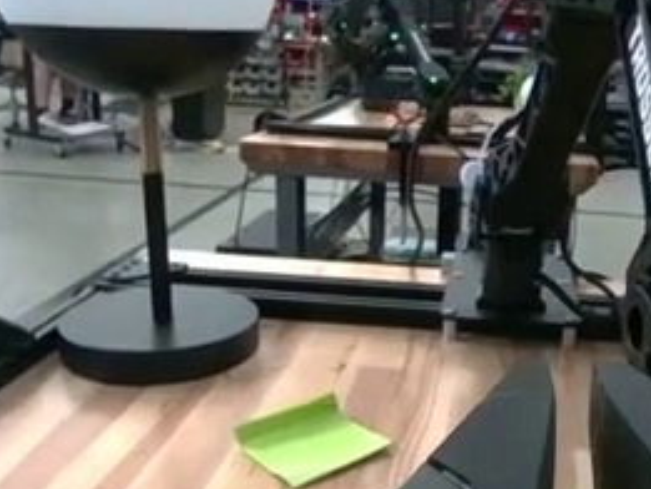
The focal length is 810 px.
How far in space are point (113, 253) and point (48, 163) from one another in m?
1.93

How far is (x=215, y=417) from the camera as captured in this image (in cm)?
59.5

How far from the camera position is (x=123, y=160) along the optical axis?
223.01 inches

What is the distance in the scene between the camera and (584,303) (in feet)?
2.40

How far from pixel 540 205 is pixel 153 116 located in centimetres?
32.3

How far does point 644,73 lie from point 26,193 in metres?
4.78

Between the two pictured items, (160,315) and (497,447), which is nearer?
(497,447)

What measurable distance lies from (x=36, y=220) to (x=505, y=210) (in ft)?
12.86

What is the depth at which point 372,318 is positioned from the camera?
76.1 cm

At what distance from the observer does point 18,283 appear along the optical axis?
3501 millimetres

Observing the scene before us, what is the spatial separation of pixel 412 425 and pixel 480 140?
48.83 inches

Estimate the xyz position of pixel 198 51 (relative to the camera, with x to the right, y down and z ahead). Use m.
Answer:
(-0.086, -0.138, 0.613)

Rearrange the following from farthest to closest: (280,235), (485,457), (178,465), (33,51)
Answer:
(280,235)
(33,51)
(178,465)
(485,457)

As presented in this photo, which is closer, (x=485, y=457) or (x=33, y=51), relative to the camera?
(x=485, y=457)

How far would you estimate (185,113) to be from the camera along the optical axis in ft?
19.86

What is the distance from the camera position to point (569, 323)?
2.313ft

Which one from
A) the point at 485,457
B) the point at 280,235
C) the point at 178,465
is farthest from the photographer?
the point at 280,235

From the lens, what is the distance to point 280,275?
2.787 ft

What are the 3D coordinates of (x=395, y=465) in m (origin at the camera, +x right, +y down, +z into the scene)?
(0.046, 0.143, 0.523)

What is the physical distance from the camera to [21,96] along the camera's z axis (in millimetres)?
5923

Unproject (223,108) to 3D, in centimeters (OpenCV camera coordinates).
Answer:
(-69.0, -97.3, 612.3)

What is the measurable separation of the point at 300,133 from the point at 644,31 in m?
1.55
